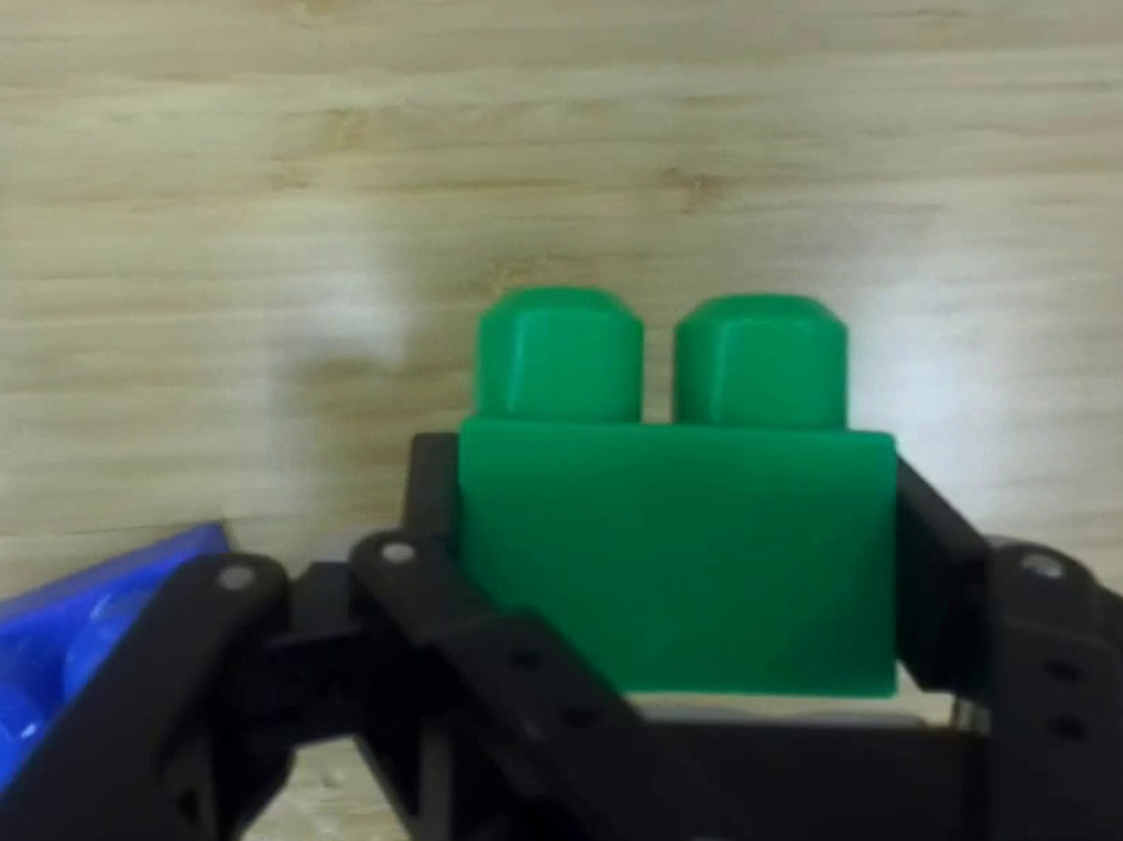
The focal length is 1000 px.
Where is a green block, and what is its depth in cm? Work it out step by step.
Position in the image: (690, 539)
Edges: (461, 487), (893, 496)
Span in the image = √((893 - 461)² + (496 - 487)²) = 432 px
True span ≈ 6.2 cm
Distance from the camera = focal length · true span / span in the image = 1000 · 6.2 / 432 = 14.4 cm
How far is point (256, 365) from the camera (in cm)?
21.2
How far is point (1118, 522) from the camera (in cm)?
22.9
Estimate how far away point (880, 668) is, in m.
0.141
